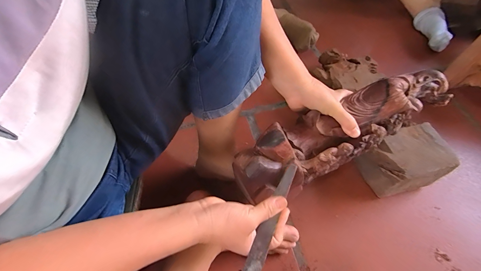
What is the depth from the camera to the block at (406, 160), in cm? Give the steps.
Edges: (367, 184), (443, 139)
Physical size across the line of sight ≈ 17.4 cm
Size in the image = √((443 - 367)² + (184 - 139)²) = 88 px
Focal length ≈ 250 px
Depth = focal length · physical size / size in the image = 250 · 17.4 / 88 = 49.4 cm
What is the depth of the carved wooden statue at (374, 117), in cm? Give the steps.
Edges: (237, 184), (443, 73)
Physical size across the line of sight ≈ 38.2 cm
Size in the image = √((443 - 237)² + (184 - 73)²) = 234 px
Depth = focal length · physical size / size in the image = 250 · 38.2 / 234 = 40.8 cm
